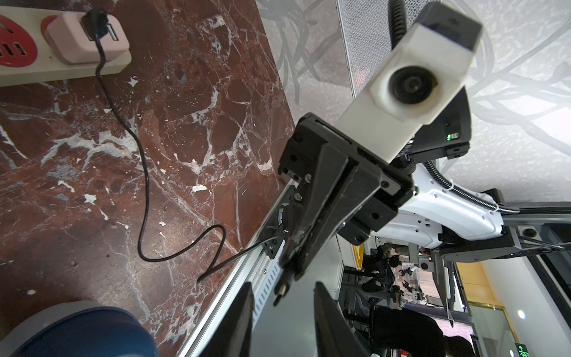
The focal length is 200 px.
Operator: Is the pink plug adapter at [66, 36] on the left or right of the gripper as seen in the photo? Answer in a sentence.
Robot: Relative to my fingers, the pink plug adapter at [66, 36] is on my left.
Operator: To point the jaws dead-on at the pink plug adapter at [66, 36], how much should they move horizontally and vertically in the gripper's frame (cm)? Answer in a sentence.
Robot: To line the gripper up with the pink plug adapter at [66, 36] in its own frame, it should move 17.4 cm to the left and 11.0 cm up.
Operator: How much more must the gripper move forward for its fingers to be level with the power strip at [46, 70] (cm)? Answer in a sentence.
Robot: Only counting the approach direction, the power strip at [46, 70] is forward of the fingertip plane by 13.4 cm.
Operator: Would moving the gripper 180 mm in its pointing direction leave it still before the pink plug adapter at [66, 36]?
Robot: Nope
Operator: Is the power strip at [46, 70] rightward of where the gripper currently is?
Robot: Nope
